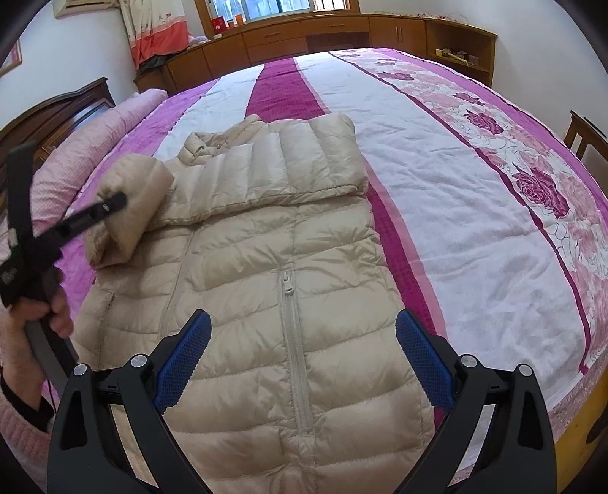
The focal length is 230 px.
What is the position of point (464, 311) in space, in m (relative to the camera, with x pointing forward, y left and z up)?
(0.164, -0.141, -0.055)

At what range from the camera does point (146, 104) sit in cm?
98.7

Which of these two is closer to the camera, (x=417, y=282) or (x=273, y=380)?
(x=273, y=380)

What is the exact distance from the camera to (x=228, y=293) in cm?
20.9

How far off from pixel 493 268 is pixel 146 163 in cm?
43.1

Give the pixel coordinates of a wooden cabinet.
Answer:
(323,34)

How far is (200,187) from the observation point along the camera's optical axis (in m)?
0.298

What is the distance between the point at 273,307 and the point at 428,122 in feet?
1.380

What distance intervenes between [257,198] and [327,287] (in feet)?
0.421

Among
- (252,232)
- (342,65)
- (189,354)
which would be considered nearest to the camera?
(189,354)

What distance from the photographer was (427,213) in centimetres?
23.6

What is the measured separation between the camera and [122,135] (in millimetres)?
830

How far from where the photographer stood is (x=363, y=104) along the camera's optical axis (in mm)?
425

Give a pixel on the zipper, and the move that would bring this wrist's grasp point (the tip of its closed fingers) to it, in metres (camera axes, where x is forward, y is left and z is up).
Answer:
(292,326), offset (0.046, 0.009, -0.024)

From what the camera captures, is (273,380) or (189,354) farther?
(273,380)

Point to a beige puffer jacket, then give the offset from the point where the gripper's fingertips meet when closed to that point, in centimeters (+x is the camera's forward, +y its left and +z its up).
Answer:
(288, 274), offset (8.2, 1.4, 1.4)

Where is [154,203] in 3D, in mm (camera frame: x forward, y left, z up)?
(263, 196, 61)

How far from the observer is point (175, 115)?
2.427 ft

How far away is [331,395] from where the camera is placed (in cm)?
14.0

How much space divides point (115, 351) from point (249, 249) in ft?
0.660
